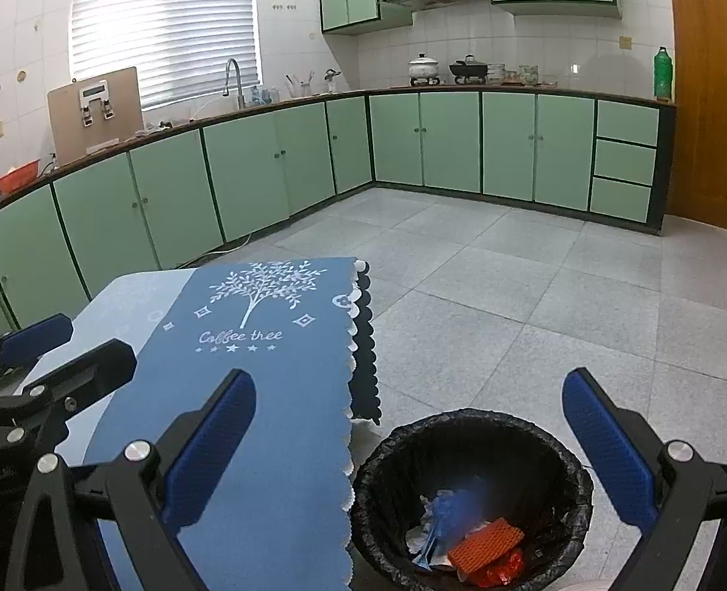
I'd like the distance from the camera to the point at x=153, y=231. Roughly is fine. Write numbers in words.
One hundred seventy-two centimetres.
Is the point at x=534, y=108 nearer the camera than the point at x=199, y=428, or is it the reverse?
The point at x=199, y=428.
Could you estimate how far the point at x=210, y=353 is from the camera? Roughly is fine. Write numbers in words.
Forty-nine centimetres.
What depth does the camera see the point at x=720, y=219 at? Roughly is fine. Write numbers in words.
One hundred fifty-nine centimetres.
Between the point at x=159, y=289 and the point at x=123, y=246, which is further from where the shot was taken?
The point at x=123, y=246.
